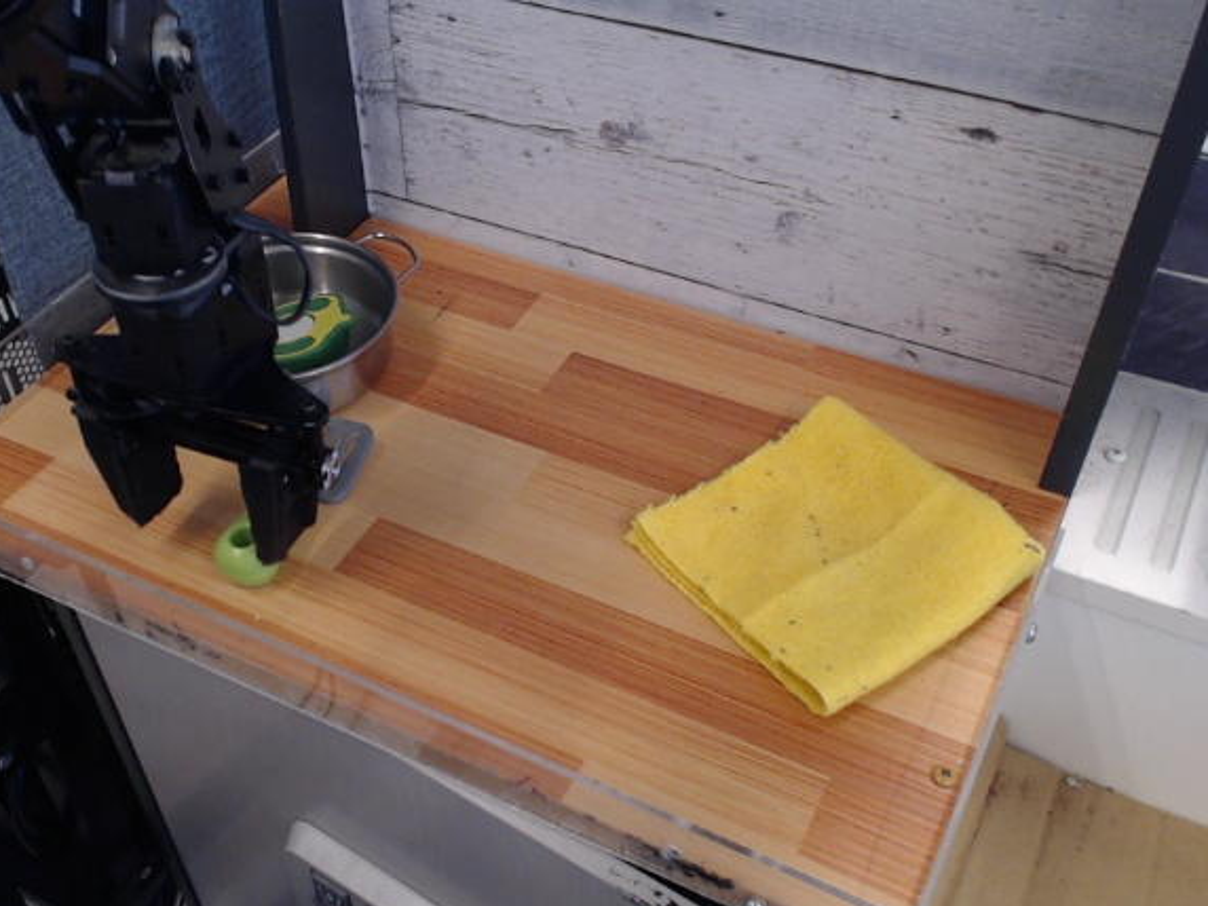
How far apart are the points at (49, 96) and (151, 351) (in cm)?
9.4
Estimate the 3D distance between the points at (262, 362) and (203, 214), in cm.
6.1
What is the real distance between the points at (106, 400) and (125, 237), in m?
0.079
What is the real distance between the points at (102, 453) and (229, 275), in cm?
8.6
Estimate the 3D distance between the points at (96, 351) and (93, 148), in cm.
8.2
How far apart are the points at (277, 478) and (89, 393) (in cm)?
7.8
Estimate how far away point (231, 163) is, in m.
0.387
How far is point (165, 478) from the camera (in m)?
0.471
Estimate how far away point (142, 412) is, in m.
0.436
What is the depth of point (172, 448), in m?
0.470
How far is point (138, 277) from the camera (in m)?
0.382
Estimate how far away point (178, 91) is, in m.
0.340
